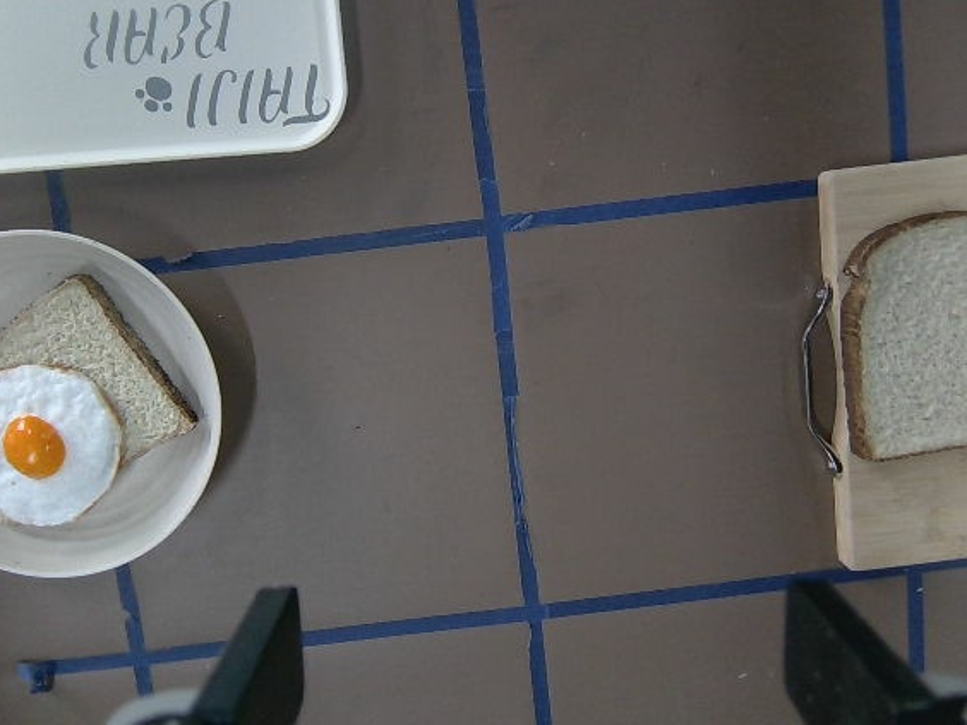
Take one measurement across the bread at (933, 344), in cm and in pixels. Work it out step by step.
True size ≈ 13.3 cm
Opposite edges: (926, 214), (939, 449)
Apparent size = √((939 − 926)² + (449 − 214)²) = 235 px
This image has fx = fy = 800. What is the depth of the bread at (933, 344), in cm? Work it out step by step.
Distance from the camera = focal length × true size / apparent size = 800 × 13.3 / 235 = 45.3 cm
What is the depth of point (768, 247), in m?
0.462
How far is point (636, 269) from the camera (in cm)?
46.1
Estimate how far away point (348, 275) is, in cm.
45.8
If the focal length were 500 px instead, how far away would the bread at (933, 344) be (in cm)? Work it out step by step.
Distance from the camera = focal length × true size / apparent size = 500 × 13.3 / 235 = 28.3 cm
